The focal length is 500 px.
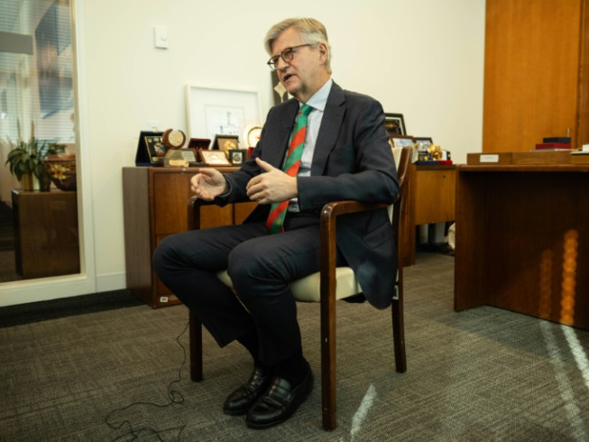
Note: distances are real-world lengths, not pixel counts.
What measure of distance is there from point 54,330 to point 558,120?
435 centimetres

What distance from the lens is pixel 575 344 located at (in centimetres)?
211

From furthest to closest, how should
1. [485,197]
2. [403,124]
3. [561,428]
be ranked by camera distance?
1. [403,124]
2. [485,197]
3. [561,428]

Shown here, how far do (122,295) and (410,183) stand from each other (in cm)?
217

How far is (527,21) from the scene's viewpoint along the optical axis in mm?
4658

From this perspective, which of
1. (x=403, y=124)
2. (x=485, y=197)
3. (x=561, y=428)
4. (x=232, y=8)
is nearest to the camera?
(x=561, y=428)

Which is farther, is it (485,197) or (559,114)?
(559,114)

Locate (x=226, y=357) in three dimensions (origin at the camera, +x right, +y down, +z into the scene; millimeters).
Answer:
(-276, 559, 2043)

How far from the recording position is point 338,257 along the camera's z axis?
1.57 meters

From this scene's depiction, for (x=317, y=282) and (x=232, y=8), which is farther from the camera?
(x=232, y=8)

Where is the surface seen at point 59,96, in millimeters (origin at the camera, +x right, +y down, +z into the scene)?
(-1476, -783, 3155)

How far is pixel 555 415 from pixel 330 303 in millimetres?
797

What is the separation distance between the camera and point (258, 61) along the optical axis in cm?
357

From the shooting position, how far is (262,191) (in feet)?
4.57

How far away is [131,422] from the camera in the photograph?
1.53 m

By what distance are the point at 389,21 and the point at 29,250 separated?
3.35 m

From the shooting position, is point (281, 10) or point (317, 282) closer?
point (317, 282)

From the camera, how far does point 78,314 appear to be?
2.70 meters

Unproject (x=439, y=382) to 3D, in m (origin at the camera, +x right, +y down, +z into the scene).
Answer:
(0.52, 0.58, 1.76)

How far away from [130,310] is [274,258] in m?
1.66

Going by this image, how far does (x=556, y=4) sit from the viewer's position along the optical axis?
444 cm

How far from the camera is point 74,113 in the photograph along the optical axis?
3072 mm

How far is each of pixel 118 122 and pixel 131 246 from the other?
2.51 ft
